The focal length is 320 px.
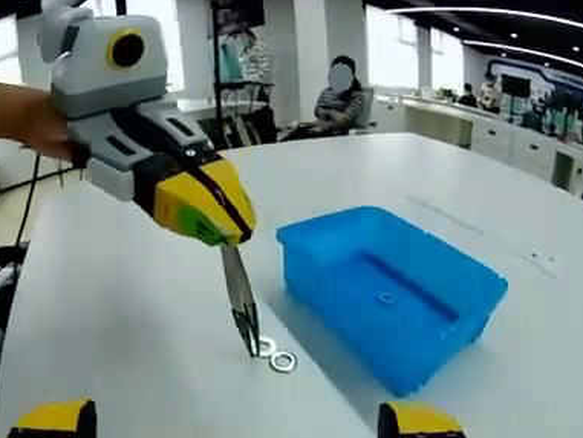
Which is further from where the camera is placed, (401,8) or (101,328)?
(401,8)

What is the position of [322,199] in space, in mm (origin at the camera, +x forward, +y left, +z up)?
(483, -46, 29)

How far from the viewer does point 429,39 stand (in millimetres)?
5288

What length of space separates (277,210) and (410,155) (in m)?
0.516

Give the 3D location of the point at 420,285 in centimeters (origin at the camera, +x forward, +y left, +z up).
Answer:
(28.2, -12.2, -5.8)

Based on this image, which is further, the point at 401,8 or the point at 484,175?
the point at 401,8

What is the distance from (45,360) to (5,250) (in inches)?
30.17

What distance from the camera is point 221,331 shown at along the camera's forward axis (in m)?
0.231

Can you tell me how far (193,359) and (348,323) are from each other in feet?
0.367

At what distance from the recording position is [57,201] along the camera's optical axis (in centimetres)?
51.5

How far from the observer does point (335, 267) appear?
312mm

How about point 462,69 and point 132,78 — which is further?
point 462,69

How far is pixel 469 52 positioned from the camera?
5.506 meters

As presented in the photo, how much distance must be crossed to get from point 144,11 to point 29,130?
4.483 metres

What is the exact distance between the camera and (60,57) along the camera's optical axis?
0.484 feet

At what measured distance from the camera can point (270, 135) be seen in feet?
8.497

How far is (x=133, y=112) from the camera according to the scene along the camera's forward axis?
7.47 inches
